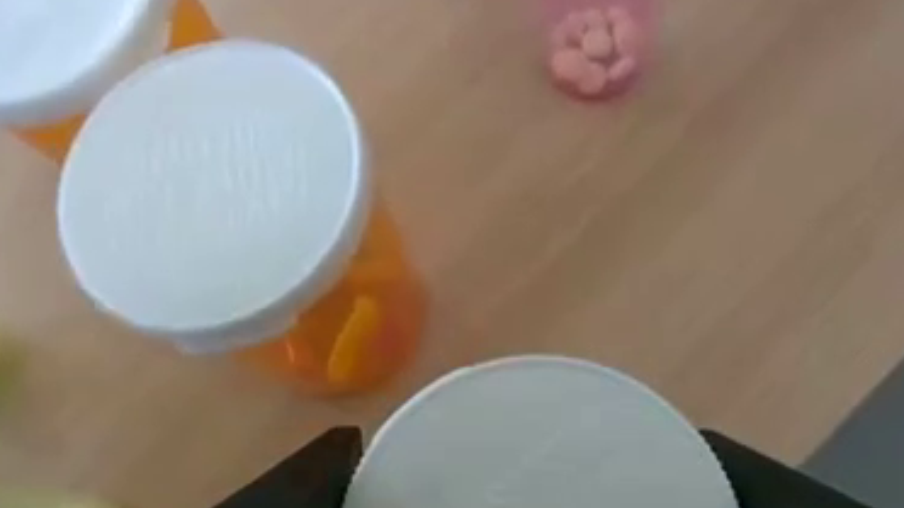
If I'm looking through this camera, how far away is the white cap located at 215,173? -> 11.1 centimetres
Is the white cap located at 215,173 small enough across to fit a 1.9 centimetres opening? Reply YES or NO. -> NO
